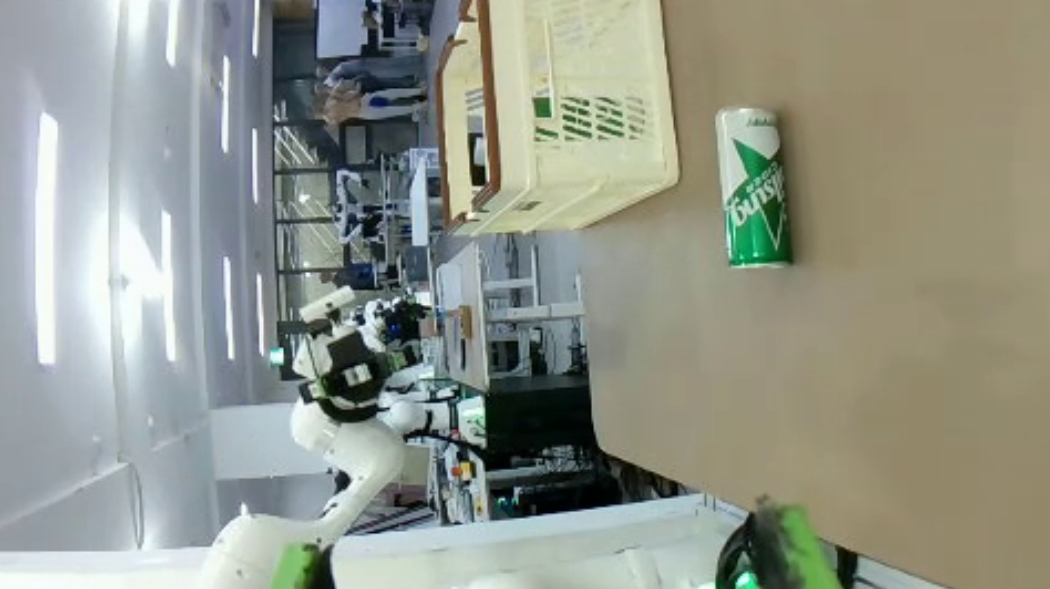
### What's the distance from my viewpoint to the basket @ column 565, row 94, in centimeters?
approx. 79.9 cm

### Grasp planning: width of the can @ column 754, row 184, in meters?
approx. 0.053 m

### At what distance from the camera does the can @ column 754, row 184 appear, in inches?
approx. 24.4 in

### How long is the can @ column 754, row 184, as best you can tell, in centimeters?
approx. 12.6 cm

